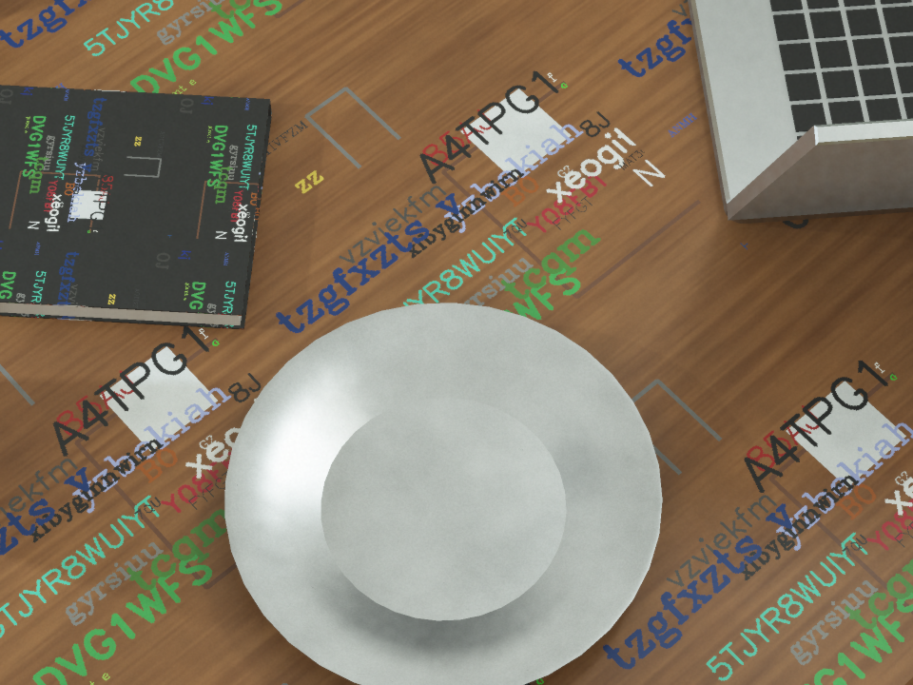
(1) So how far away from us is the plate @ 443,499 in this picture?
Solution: Its depth is about 97.8 centimetres.
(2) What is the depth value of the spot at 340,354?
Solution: The camera is 100.1 centimetres from the spot at 340,354.
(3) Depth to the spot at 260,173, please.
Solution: Looks like 105.4 centimetres.
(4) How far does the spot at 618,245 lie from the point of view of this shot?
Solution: It's roughly 105.0 centimetres from the lens.
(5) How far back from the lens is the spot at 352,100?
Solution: I'd say 109.3 centimetres.
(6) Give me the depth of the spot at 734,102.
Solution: Depth: 107.8 centimetres.
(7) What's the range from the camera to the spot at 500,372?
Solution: It's 100.4 centimetres away.
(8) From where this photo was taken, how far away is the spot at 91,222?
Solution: The camera is 104.0 centimetres from the spot at 91,222.
